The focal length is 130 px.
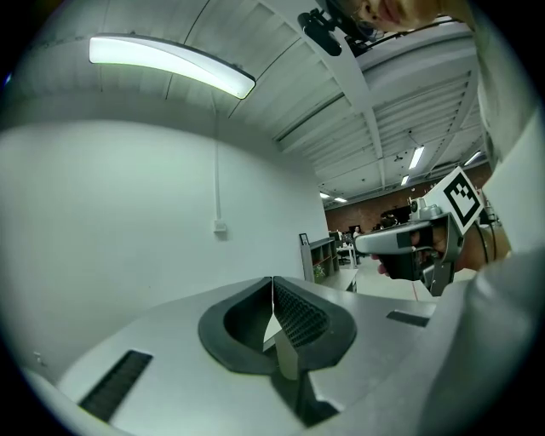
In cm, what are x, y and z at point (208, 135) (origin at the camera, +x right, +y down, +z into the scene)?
(-60.1, -76.0, 101.0)

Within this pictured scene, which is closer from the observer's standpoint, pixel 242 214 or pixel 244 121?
pixel 242 214

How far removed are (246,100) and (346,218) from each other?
525.3 cm

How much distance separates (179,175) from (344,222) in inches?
218.38

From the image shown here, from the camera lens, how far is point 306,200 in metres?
1.914

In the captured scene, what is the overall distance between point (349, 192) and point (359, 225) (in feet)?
4.801

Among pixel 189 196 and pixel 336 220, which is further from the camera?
pixel 336 220

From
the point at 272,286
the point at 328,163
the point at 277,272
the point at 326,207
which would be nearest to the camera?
the point at 272,286

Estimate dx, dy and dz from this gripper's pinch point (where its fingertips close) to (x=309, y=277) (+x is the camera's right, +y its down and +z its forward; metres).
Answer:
(0.450, 0.695, 1.371)

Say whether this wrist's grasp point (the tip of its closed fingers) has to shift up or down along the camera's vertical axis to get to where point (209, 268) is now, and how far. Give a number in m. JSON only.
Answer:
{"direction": "down", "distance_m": 0.319}

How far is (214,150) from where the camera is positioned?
1.033 m

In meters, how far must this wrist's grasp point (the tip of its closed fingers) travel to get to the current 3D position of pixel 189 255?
0.890

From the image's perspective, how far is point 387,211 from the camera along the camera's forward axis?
413.8cm

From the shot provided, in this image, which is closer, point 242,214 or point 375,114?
point 242,214

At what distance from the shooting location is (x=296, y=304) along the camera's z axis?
7.5cm

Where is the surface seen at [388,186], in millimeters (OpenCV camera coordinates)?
(4578, -1229, 3987)

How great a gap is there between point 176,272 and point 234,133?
1.405 meters

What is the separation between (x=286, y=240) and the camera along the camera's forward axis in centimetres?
143.6

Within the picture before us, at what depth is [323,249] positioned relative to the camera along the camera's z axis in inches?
70.48

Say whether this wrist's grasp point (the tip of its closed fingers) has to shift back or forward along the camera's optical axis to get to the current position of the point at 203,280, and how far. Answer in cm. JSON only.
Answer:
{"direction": "forward", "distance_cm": 67.7}

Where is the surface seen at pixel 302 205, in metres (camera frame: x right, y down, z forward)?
(0.432, -0.165, 1.813)

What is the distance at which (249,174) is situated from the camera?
125.8cm

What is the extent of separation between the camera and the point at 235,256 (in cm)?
99.1

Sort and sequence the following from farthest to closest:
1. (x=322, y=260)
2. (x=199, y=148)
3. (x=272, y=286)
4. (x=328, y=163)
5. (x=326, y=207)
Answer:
(x=326, y=207) → (x=328, y=163) → (x=322, y=260) → (x=199, y=148) → (x=272, y=286)

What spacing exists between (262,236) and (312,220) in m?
1.018

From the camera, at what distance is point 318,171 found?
292.6cm

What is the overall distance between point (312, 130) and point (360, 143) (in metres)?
1.288
